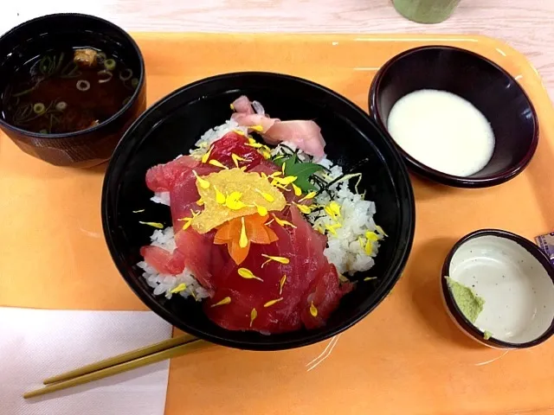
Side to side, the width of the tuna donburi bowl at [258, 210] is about 18 cm.
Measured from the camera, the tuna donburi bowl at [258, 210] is 40 cm away.
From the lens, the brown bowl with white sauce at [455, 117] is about 52 cm away.
